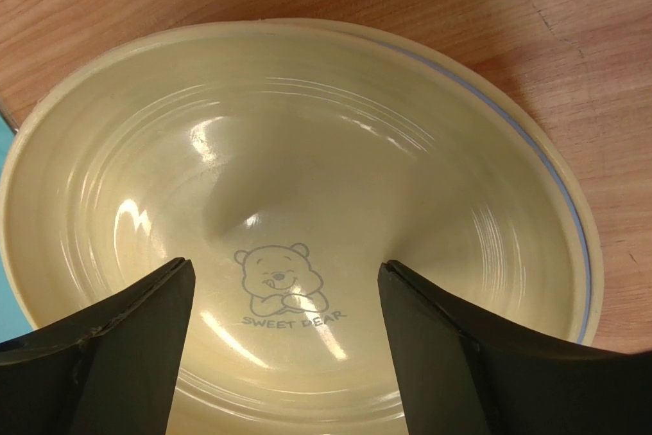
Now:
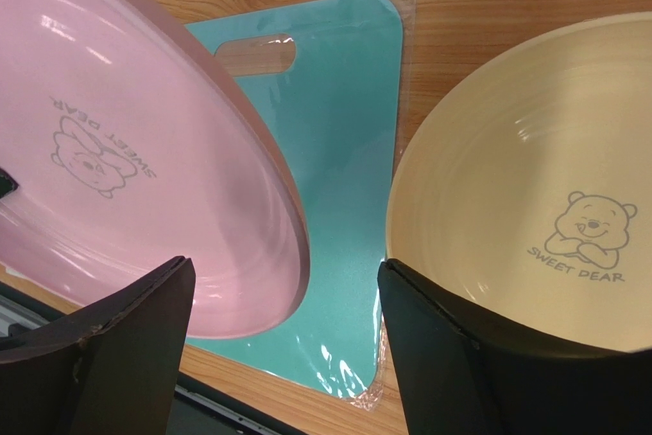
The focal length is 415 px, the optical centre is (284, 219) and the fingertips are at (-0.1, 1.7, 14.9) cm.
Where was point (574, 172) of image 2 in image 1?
[222, 234]
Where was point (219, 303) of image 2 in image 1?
out of view
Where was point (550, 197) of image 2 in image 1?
[219, 266]
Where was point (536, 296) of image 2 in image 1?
[282, 359]
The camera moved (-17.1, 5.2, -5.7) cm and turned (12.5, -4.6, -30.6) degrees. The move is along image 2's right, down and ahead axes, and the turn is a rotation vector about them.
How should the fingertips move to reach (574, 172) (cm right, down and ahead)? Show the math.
Match in image 1: (222, 234)
Lens distortion: small
Corrected for the turn = (222, 234) rotated by (-12.5, 4.6, 30.6) degrees = (230, 296)
Parallax in x = 230 - 574 = -344 px
Pixels from centre = 230 - 284 = -54 px
Depth = (focal length · move right - pixels from centre · move ahead) / parallax = (415 · (-17.1) - (-54) · (-5.7)) / (-344) = (-7096.5 - 307.8) / (-344) = -7404.3 / (-344) = 21.5 cm
Right of the camera ≈ 15.2 cm
Down from the camera ≈ -2.5 cm
Offset = (right, down, depth) - fingertips = (15.2, -2.5, 21.5) - (-0.1, 1.7, 14.9) = (15.3, -4.2, 6.6) cm
If I closed now, would that point be between the fingertips? no
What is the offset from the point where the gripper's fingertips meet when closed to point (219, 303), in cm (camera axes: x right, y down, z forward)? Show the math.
Match in image 1: out of view, so can't triangulate
Estimated depth ≈ 19.8 cm
Right of the camera = (x - centre x) · depth / focal length = (219 - 284) · 19.8 / 415 = -3.1 cm
Down from the camera = (y - centre y) · depth / focal length = (303 - 219) · 19.8 / 415 = 4.0 cm
Offset = (right, down, depth) - fingertips = (-3.1, 4.0, 19.8) - (-0.1, 1.7, 14.9) = (-3.0, 2.3, 4.9) cm
If I closed now, would that point be between the fingertips? no
